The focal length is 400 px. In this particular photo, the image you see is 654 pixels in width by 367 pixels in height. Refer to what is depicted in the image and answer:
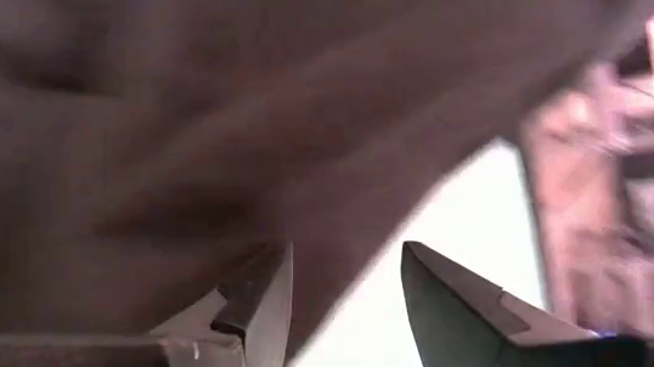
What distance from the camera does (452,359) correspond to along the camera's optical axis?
74 mm

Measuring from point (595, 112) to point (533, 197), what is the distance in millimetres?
2646

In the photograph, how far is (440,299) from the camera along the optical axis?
78 millimetres

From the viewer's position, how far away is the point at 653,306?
2764 millimetres

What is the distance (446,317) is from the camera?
0.076 meters

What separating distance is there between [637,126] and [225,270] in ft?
10.038

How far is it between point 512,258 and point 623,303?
10.548ft

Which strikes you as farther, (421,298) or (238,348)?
(421,298)

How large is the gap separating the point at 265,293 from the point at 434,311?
0.115ft

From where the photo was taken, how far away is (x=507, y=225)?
448 millimetres

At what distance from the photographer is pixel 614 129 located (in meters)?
2.541

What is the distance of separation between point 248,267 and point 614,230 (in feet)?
12.517

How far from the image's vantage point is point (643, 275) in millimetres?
2779

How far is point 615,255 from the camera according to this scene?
2.946 meters

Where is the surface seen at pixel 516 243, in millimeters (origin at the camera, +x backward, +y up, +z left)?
(-458, -70, -217)

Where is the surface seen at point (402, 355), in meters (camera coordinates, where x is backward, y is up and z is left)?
(-0.285, -0.125, -0.055)

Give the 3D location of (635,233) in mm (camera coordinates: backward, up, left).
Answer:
(-3017, -383, -2327)

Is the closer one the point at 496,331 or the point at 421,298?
the point at 496,331

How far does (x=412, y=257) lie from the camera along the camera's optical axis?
9.3 cm
